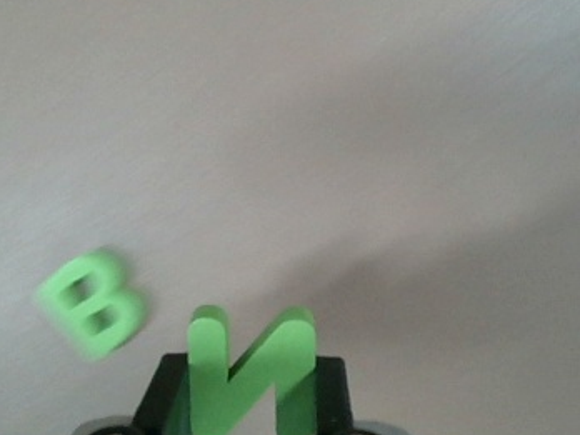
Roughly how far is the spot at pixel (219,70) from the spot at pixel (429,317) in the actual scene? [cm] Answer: About 11 cm.
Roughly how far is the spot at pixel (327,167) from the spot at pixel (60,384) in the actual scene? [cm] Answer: About 11 cm.
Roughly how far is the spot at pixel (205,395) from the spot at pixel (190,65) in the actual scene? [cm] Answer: About 11 cm.
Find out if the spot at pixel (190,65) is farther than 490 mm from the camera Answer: No.
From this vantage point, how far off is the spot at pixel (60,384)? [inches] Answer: About 9 in.
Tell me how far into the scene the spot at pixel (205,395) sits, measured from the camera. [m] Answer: About 0.15 m.
